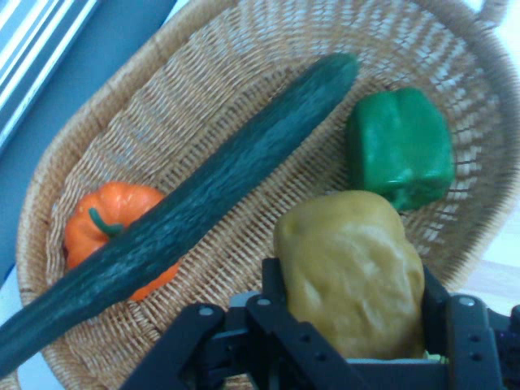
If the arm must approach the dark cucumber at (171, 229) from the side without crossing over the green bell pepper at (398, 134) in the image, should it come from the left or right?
left

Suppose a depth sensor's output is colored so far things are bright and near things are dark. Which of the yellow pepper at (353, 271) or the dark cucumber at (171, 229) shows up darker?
the yellow pepper

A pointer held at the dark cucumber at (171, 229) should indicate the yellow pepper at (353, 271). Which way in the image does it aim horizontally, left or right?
right

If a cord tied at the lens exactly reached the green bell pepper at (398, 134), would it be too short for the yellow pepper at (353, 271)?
no

